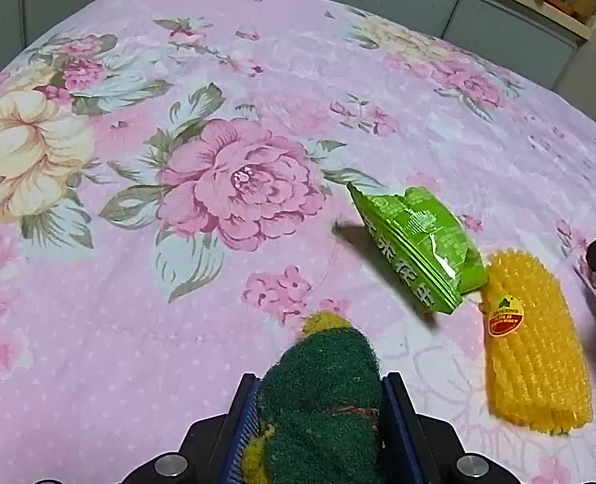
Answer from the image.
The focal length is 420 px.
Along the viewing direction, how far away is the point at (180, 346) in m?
0.132 m

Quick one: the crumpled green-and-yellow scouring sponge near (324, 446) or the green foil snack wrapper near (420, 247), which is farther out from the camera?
the green foil snack wrapper

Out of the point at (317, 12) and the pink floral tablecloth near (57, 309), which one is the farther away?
the point at (317, 12)

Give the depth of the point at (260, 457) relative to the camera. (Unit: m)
0.087 m

